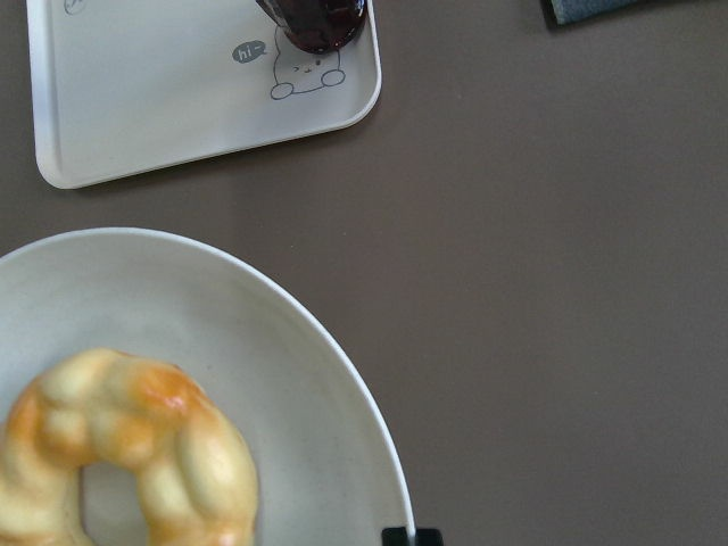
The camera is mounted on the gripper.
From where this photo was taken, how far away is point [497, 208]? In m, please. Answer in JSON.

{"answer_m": 0.347}

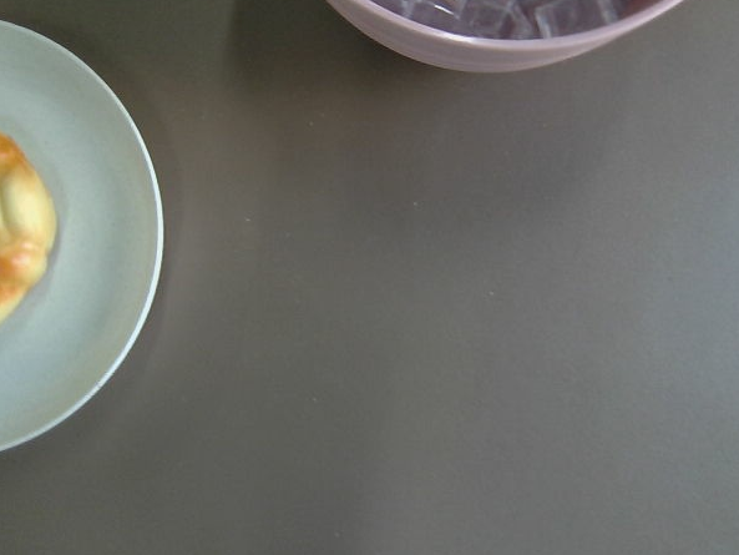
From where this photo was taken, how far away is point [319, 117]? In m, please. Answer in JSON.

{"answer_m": 0.292}

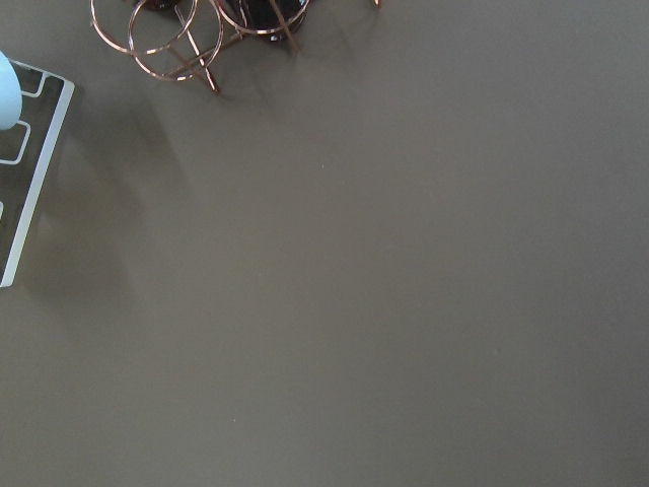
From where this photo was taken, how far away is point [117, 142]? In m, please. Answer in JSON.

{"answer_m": 0.466}

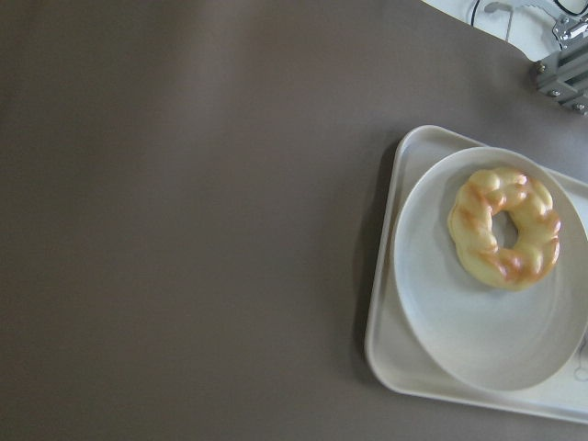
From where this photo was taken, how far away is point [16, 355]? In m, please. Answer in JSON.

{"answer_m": 0.236}

